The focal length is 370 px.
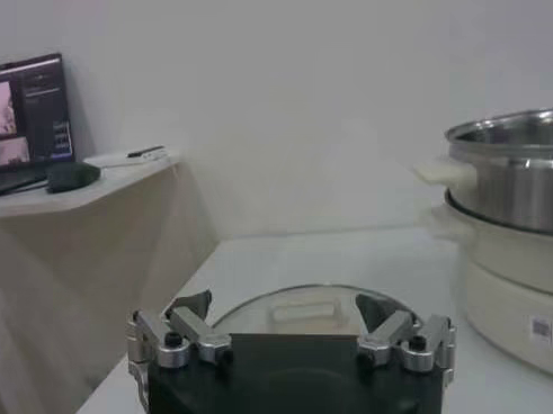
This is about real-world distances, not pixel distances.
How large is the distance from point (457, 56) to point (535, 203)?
0.442m

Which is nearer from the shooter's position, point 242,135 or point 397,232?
point 397,232

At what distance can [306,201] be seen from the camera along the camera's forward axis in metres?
0.788

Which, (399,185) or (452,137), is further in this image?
(399,185)

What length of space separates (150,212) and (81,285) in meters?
0.326

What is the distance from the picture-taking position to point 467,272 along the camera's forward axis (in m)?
0.417

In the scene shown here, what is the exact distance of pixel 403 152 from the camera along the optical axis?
0.718 metres

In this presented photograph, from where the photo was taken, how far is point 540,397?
1.121ft

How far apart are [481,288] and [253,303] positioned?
0.311 meters

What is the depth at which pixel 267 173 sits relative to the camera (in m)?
0.789

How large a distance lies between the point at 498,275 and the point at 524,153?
13.1 cm

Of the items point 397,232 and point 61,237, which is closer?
point 397,232

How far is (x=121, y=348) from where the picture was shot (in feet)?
3.367

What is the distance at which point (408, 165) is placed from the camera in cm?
72.5

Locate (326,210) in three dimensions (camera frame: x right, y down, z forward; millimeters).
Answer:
(104, 8, 784)

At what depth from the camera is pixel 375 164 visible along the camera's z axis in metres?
0.736

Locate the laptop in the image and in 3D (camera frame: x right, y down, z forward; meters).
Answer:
[6,118], at (-0.636, -0.208, 0.853)

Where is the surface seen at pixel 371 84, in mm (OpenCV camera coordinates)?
(177, -228, 695)
